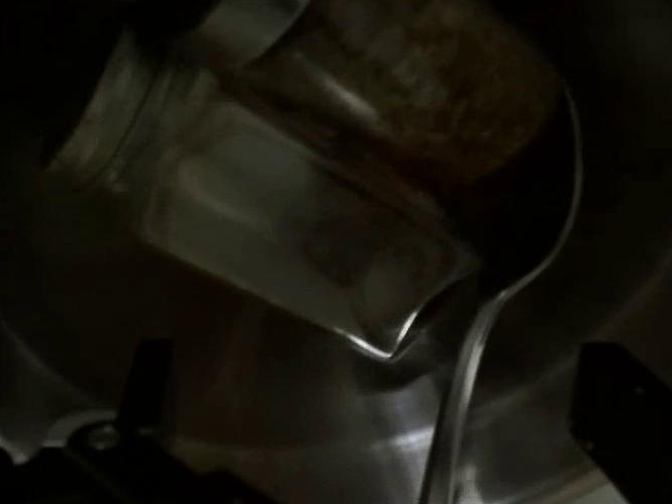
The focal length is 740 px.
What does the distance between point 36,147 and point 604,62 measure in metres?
0.124

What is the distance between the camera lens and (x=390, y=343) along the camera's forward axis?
0.648 feet

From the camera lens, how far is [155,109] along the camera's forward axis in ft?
0.506

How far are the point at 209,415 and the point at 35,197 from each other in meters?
0.072

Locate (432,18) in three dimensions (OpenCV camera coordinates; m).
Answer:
(0.019, -0.047, 0.156)

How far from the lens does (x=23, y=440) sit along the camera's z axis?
0.487 ft

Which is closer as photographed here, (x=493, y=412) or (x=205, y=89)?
(x=205, y=89)

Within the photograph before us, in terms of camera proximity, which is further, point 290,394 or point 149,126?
point 290,394

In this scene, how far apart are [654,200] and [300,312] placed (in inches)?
3.36

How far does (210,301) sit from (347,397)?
0.150 feet

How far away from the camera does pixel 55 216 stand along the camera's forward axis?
16.0 cm

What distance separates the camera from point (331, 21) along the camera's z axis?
0.147 metres

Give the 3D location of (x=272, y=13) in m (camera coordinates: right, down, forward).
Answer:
(-0.012, -0.044, 0.138)

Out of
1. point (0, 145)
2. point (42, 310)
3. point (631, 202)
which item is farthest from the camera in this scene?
point (631, 202)

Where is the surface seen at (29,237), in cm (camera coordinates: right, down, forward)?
(-6.7, -0.3, 15.6)

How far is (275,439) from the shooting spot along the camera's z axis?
0.196 meters

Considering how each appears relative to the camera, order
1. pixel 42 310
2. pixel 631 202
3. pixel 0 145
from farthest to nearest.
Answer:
1. pixel 631 202
2. pixel 42 310
3. pixel 0 145

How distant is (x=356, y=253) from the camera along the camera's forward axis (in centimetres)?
18.5

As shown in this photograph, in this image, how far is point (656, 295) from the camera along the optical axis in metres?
0.185

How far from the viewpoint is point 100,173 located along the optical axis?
0.156 m

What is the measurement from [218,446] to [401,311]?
0.059 meters

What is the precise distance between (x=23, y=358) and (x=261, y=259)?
6.0 cm

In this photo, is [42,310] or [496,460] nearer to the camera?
[42,310]
